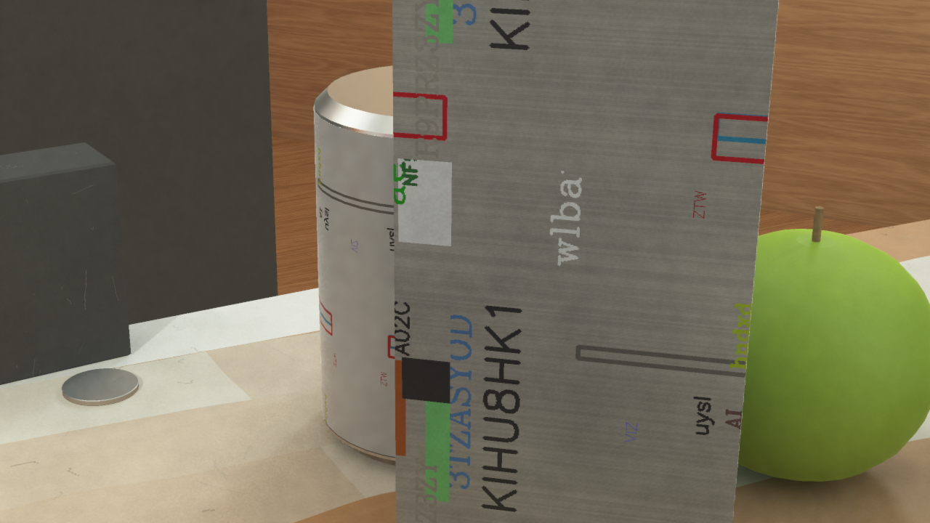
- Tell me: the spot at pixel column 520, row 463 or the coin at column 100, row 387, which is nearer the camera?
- The spot at pixel column 520, row 463
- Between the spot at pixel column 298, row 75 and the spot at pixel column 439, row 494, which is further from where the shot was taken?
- The spot at pixel column 298, row 75
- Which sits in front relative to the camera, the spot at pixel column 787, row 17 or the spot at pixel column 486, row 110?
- The spot at pixel column 486, row 110
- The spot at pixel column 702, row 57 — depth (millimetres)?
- 332 mm
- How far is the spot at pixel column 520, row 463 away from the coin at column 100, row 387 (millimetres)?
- 175 mm
